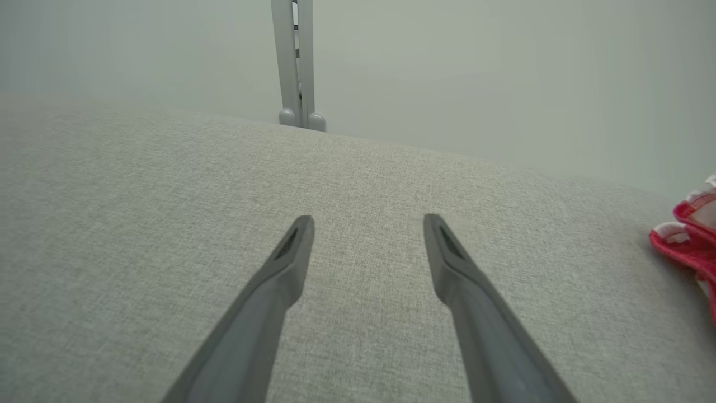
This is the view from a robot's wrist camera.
Query: Range to the surface at (170,357)?
Result: The surface at (170,357) sits 5 inches from the camera.
Query: What distance separates the surface at (422,75) from the camera?
Result: In this image, the depth of the surface at (422,75) is roughly 21 inches.
Query: Is the surface at (412,187) farther from the camera than the surface at (263,75)?
Result: Nope
Query: Any idea how far the surface at (265,248) is from the surface at (422,75)?
Result: Going straight from the surface at (265,248) to the surface at (422,75) covers 20 inches.
